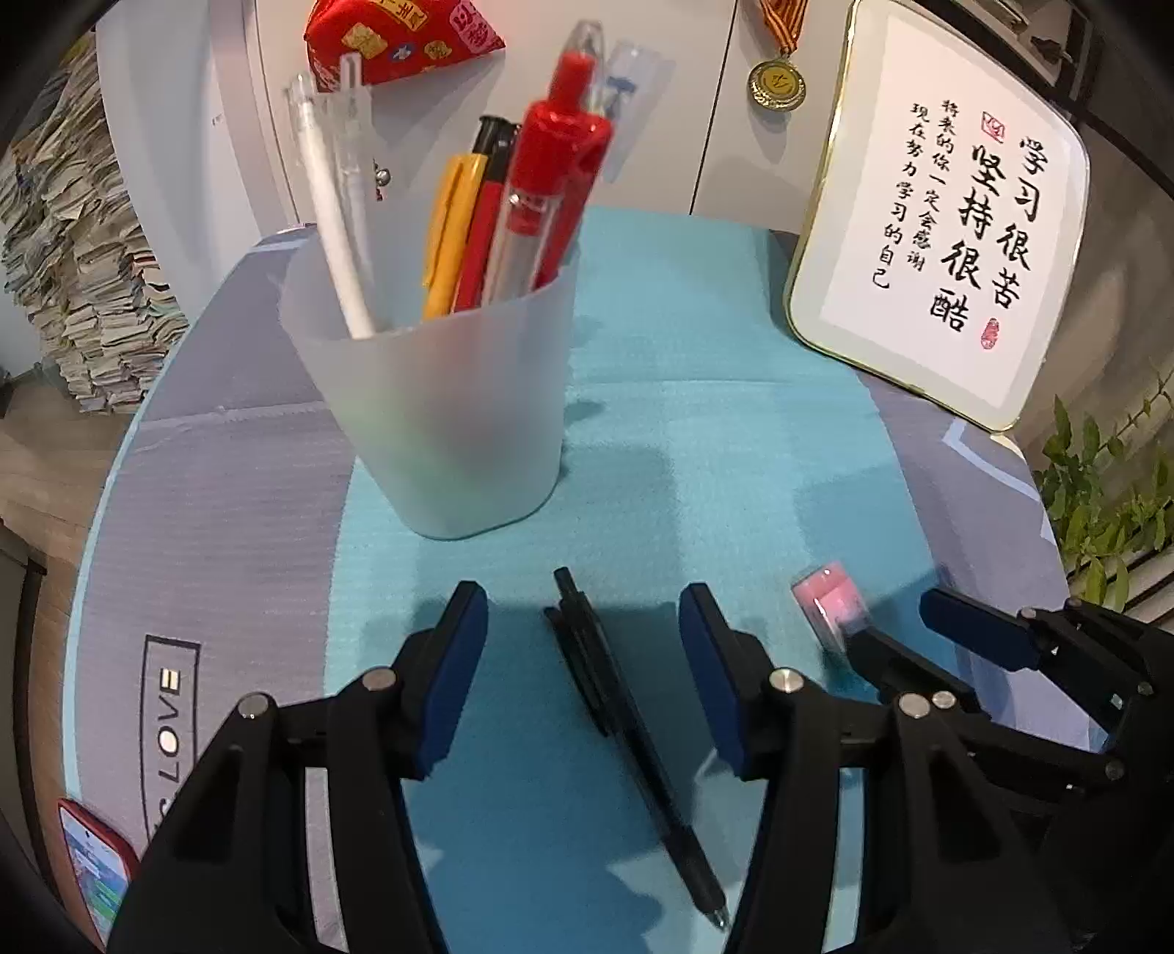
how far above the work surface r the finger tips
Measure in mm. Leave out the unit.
15

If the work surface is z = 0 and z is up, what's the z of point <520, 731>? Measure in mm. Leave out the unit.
0

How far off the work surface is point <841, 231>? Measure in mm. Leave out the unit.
64

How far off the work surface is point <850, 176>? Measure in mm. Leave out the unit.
94

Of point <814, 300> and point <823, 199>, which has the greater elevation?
point <823, 199>

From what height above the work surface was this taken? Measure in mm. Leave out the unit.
145

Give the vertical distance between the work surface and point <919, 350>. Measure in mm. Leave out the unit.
25

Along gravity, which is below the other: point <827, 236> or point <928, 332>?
point <928, 332>

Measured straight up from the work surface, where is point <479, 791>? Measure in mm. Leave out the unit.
0

